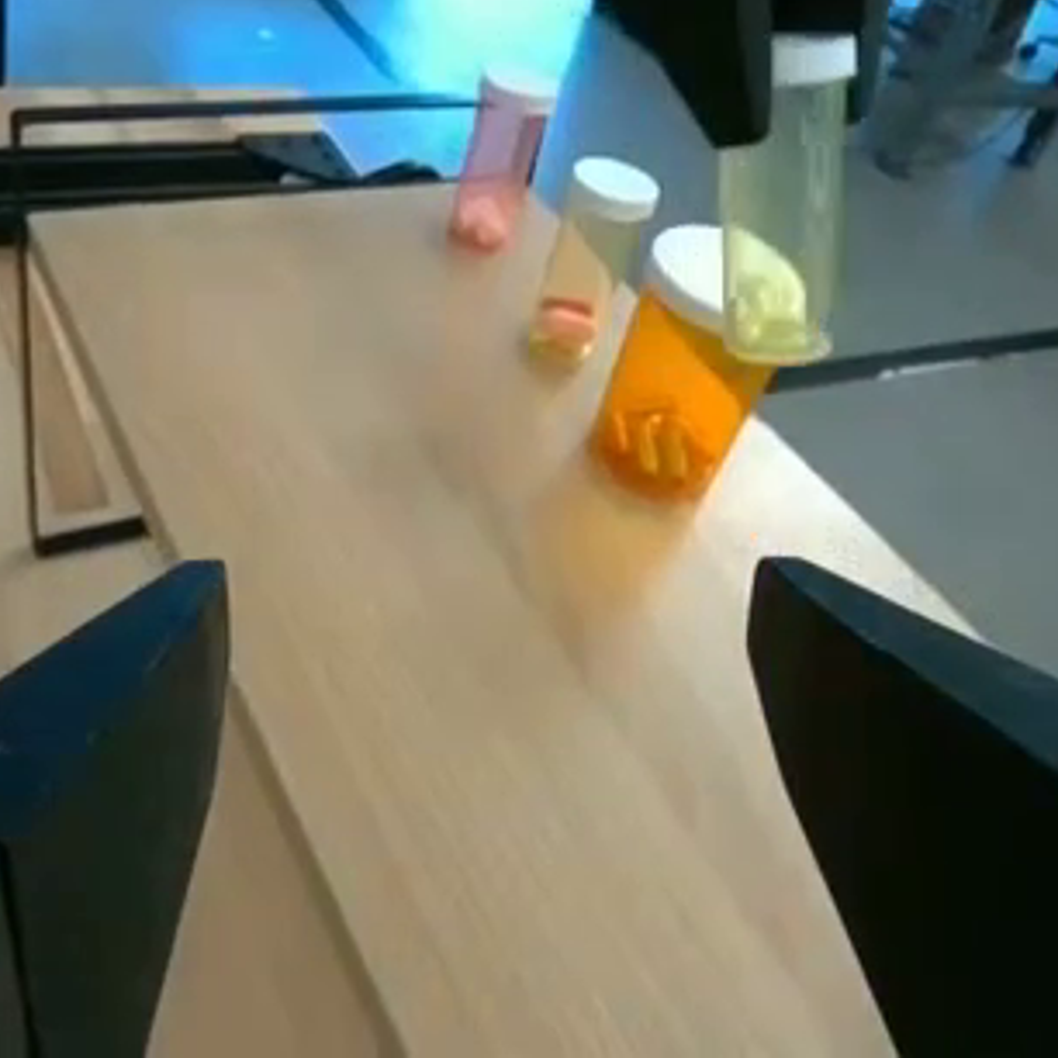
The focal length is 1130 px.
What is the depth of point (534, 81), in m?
0.38
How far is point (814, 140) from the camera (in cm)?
21.4
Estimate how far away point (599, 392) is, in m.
0.35
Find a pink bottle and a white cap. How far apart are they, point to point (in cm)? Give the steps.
Pink bottle: at (513, 95), depth ≈ 37.3 cm
White cap: at (613, 191), depth ≈ 32.7 cm
Difference in the image plane ≈ 4.9 cm
Depth difference = 37.3 - 32.7 = 4.6 cm
Total distance = √(difference in the image plane² + depth difference²) = √(4.9² + 4.6²) = 6.7 cm
